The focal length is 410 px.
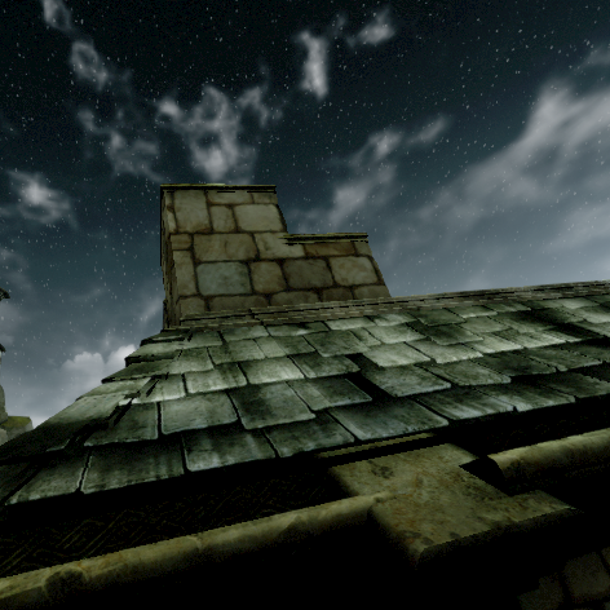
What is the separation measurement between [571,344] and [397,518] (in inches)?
109

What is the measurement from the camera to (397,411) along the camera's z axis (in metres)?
2.31

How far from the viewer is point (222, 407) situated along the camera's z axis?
7.46 feet

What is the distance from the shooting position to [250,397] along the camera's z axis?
2412 millimetres

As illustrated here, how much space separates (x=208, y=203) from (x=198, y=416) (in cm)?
299

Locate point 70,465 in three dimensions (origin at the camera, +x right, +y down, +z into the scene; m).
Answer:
(-1.03, 0.71, 1.70)

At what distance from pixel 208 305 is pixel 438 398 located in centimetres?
222

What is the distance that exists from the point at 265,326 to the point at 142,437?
1637 mm

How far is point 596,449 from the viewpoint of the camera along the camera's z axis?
190cm

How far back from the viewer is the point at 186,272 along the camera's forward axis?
396 cm

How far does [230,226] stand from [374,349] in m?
2.16

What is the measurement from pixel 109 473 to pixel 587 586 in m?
2.05

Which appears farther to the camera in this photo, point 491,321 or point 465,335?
point 491,321

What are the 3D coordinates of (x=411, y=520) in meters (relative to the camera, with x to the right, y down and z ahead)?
(0.38, 0.77, 1.51)

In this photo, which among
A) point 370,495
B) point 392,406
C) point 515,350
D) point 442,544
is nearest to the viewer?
point 442,544

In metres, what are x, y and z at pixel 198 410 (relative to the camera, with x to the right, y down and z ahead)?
(-0.59, 0.58, 2.23)

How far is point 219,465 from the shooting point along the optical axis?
1747 millimetres

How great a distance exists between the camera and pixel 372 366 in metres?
2.95

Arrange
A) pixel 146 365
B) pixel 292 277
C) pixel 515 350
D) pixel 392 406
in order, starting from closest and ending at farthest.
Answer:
pixel 392 406
pixel 146 365
pixel 515 350
pixel 292 277

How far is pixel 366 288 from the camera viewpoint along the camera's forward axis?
14.8 feet

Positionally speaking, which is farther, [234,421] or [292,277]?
[292,277]

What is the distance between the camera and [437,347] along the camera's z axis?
3.35 m
